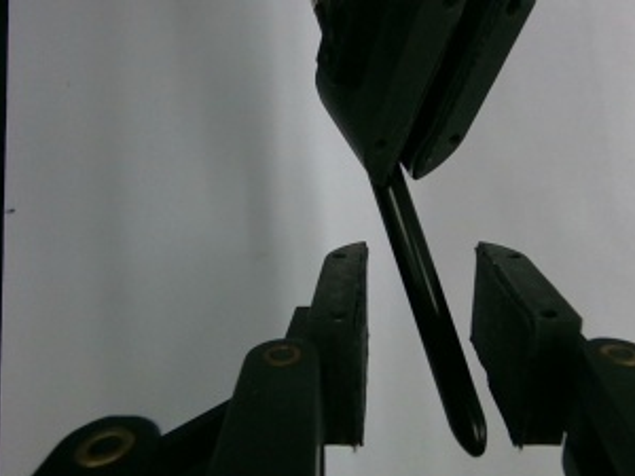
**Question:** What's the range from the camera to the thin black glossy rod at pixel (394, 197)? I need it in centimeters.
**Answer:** 9.9

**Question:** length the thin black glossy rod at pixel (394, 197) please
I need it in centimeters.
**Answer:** 5.6

